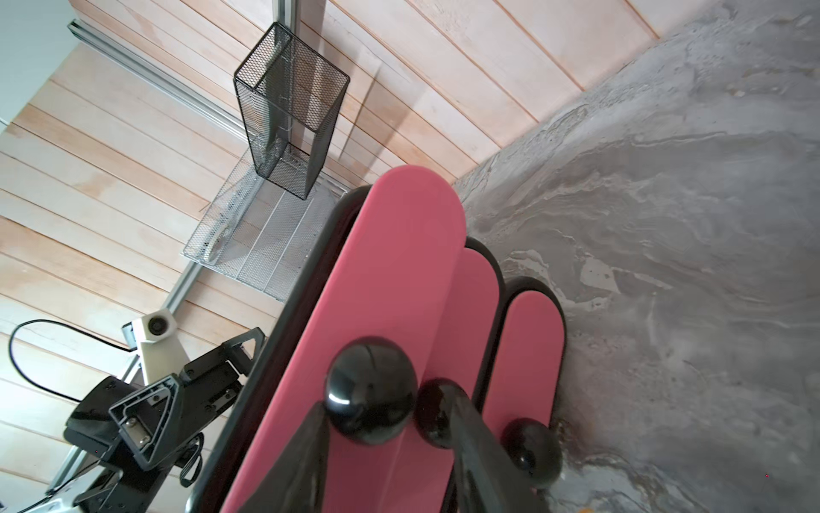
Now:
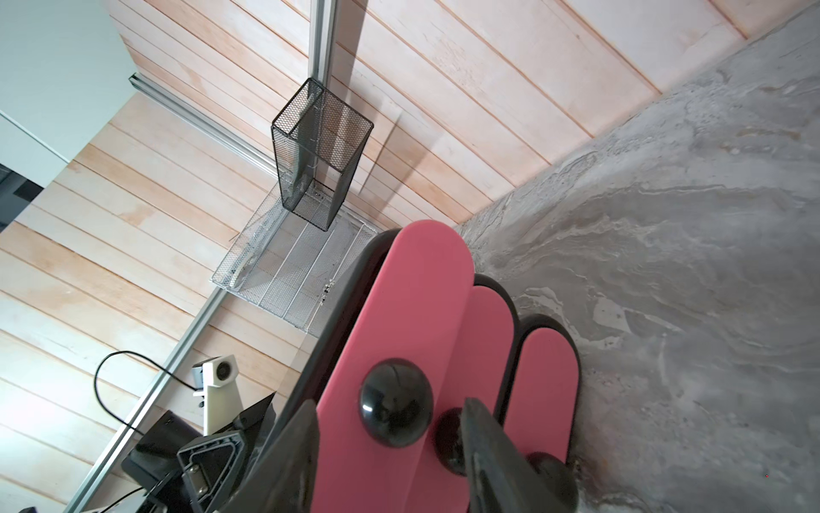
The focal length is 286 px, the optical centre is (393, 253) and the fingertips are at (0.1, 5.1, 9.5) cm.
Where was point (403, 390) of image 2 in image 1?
[380, 375]
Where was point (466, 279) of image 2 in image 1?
[457, 239]
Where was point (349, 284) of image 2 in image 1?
[315, 250]
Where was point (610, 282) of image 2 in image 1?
[598, 241]
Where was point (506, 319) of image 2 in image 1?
[492, 284]
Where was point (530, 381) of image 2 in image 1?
[515, 346]
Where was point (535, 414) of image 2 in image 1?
[519, 379]
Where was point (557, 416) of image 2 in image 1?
[542, 381]
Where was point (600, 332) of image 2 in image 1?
[587, 293]
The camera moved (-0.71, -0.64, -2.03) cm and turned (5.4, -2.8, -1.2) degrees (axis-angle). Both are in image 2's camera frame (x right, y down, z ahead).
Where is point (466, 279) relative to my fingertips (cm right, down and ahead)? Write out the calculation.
Same point in image 1: (457, 239)
Lens distortion: small, but non-square pixels can throw off triangulation
Depth by eye: about 15.8 cm
Right of the camera = (x - centre x) * depth / focal length = (466 - 393) * 15.8 / 286 = 4.0 cm
Down from the camera = (y - centre y) * depth / focal length = (279 - 253) * 15.8 / 286 = 1.4 cm
Offset = (right, down, depth) - fingertips = (4.0, 1.4, 15.8) - (0.1, 5.1, 9.5) = (3.9, -3.7, 6.3) cm
Between the fingers? no
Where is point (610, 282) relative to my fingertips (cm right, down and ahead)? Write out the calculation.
Same point in image 1: (598, 241)
Lens distortion: small, but non-square pixels can throw off triangulation
Depth by eye: about 23.4 cm
Right of the camera: about 17.8 cm
Down from the camera: about 2.2 cm
Offset = (right, down, depth) - fingertips = (17.8, 2.2, 23.4) - (0.1, 5.1, 9.5) = (17.7, -2.9, 13.9) cm
Between the fingers? no
